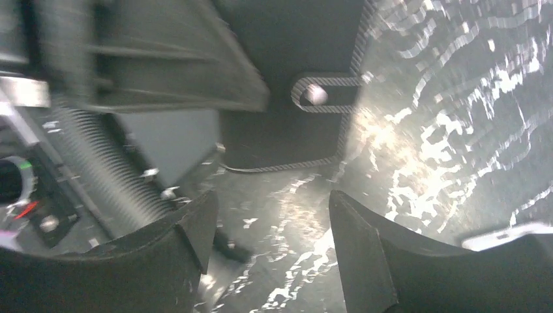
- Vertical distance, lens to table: 29.0 cm
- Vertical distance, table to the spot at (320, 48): 15.3 cm
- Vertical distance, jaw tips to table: 14.6 cm
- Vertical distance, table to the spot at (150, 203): 3.6 cm
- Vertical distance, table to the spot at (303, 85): 14.6 cm
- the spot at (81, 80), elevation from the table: 21.5 cm
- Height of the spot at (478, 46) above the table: 0.0 cm
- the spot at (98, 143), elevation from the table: 4.0 cm
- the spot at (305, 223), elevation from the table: 0.0 cm
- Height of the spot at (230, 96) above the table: 16.3 cm
